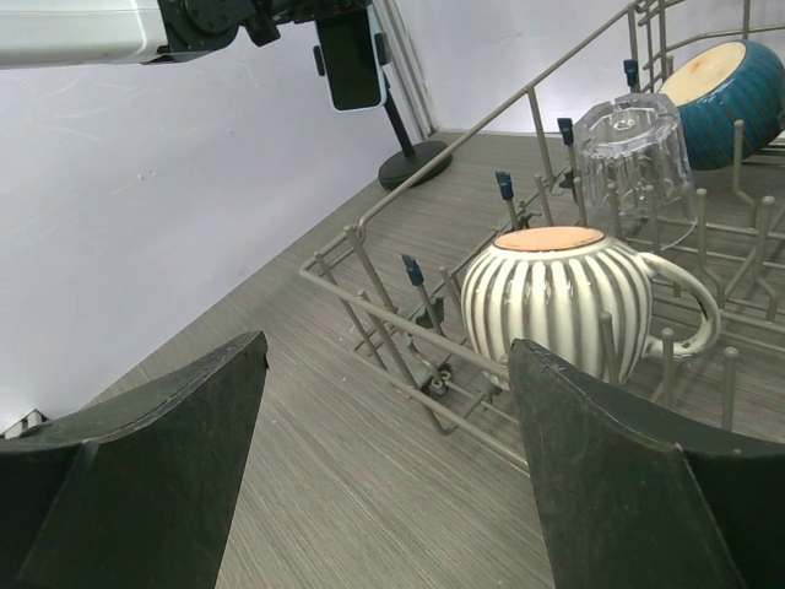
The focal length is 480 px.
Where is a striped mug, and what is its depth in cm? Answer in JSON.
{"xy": [543, 282], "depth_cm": 22.7}
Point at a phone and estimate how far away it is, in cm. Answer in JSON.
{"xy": [350, 52], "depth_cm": 54.0}
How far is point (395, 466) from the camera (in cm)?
34.6
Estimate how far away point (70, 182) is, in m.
0.568
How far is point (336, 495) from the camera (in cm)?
34.7
